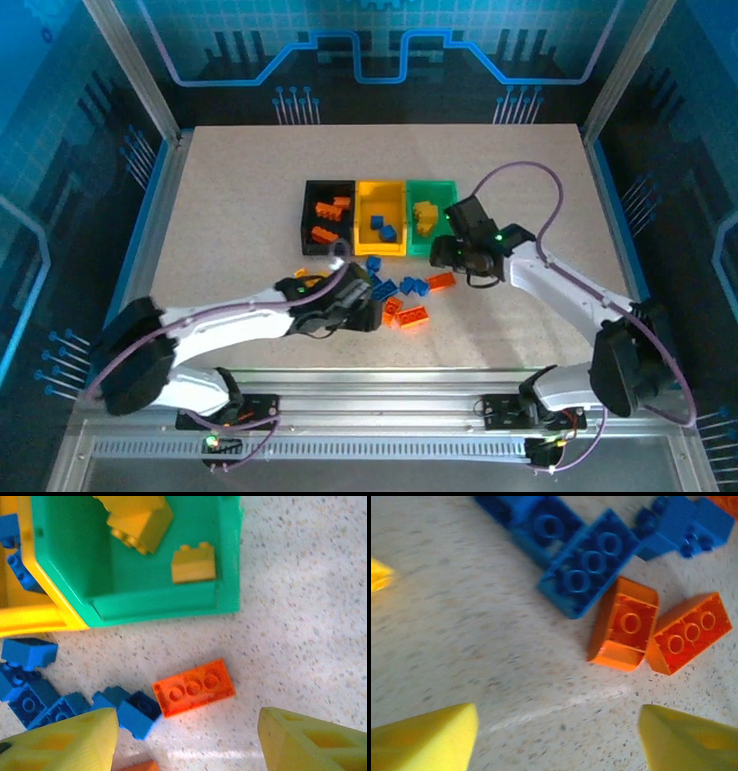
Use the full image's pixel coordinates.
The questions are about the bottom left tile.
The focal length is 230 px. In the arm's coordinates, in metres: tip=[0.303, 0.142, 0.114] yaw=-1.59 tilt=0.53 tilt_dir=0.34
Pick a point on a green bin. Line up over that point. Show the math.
Green bin: pixel (154, 605)
Going straight down, the gripper lands at: (210, 681)
Offset right in the picture ~ -0.035 m
Offset up in the picture ~ 0.059 m
Picture right, in the arm's axes = (cos(yaw), sin(yaw)) = (cos(-1.59), sin(-1.59)) = (-0.019, -1.000)
Picture up, in the arm's axes = (-sin(yaw), cos(yaw)) = (1.000, -0.019)
Move = offset right * picture right + offset up * picture up = -0.035 * (-0.019, -1.000) + 0.059 * (1.000, -0.019) = (0.060, 0.034) m
Goal = tip + move = (0.303, 0.142) + (0.060, 0.034) = (0.363, 0.176) m
Distance to move = sqrt(0.060**2 + 0.034**2) = 0.069 m
Lined up before the move (within 0.02 m)? 0.069 >= 0.02, so no
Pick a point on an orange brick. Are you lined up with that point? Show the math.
Orange brick: pixel (194, 687)
Going straight down, the gripper lands at: (210, 681)
Offset right in the picture ~ -0.014 m
Offset up in the picture ~ -0.005 m
Picture right, in the arm's axes = (cos(yaw), sin(yaw)) = (cos(-1.59), sin(-1.59)) = (-0.019, -1.000)
Picture up, in the arm's axes = (-sin(yaw), cos(yaw)) = (1.000, -0.019)
Move = offset right * picture right + offset up * picture up = -0.014 * (-0.019, -1.000) + (-0.005) * (1.000, -0.019) = (-0.005, 0.014) m
Goal = tip + move = (0.303, 0.142) + (-0.005, 0.014) = (0.298, 0.156) m
Distance to move = sqrt((-0.005)**2 + 0.014**2) = 0.015 m
Lined up (within 0.02 m)? 0.015 < 0.02, so yes
